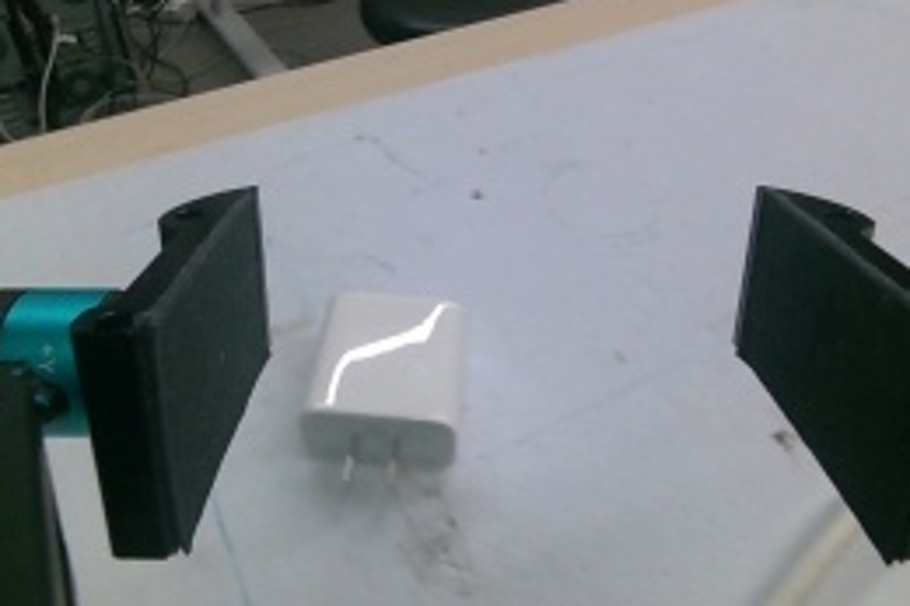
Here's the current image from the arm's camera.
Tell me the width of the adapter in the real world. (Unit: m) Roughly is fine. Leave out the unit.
0.05
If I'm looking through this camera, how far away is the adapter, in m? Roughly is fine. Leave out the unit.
0.23
